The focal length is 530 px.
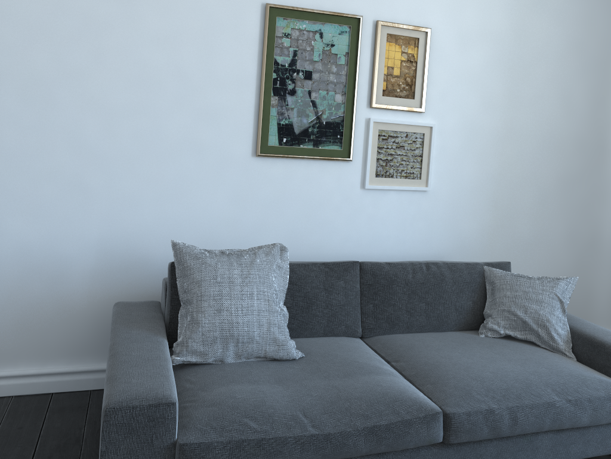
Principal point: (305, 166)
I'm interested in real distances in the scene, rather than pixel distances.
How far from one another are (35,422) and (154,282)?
78cm

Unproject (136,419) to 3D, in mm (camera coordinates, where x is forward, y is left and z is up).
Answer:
(1587, 511, -761)

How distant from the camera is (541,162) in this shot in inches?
135

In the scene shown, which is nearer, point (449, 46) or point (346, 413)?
point (346, 413)

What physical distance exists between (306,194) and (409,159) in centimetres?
67

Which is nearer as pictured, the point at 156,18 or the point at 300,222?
the point at 156,18

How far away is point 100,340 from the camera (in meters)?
2.65

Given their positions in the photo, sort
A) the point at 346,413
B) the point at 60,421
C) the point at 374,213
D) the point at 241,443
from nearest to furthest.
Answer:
1. the point at 241,443
2. the point at 346,413
3. the point at 60,421
4. the point at 374,213

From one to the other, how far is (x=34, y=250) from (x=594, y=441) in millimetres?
2630

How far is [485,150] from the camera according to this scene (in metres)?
3.30

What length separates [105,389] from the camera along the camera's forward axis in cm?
169

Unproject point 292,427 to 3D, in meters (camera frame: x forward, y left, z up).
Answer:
(1.77, 0.04, -0.87)

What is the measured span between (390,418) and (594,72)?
2790mm

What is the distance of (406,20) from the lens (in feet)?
10.1

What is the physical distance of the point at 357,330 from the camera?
260cm

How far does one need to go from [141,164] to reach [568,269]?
2858 millimetres

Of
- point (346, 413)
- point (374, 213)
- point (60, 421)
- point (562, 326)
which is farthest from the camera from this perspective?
point (374, 213)

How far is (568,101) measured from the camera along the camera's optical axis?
11.4 feet

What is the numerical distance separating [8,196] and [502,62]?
287 cm

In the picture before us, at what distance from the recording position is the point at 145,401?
1.61 meters

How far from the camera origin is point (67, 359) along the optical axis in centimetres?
260

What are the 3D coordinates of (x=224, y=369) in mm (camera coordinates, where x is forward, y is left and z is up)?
(2067, 318, -797)

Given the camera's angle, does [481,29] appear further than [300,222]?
Yes
